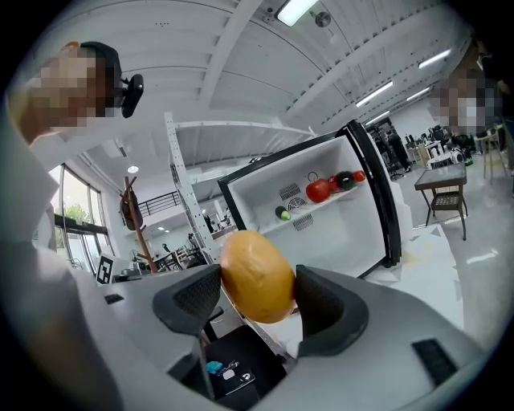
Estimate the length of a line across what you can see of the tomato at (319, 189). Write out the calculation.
Physical span ~ 7.2 cm
Endpoints: (308, 196), (329, 185)
Apparent span = sqrt((329 - 308)**2 + (196 - 185)**2) = 24 px
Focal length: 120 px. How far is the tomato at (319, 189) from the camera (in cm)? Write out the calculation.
Depth = focal length * physical span / apparent span = 120 * 7.2 / 24 = 36.0 cm
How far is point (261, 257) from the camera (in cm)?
10.1
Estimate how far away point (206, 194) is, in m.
1.004
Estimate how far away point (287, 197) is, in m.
0.507
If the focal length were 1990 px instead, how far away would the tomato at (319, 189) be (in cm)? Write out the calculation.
Depth = focal length * physical span / apparent span = 1990 * 7.2 / 24 = 597.0 cm
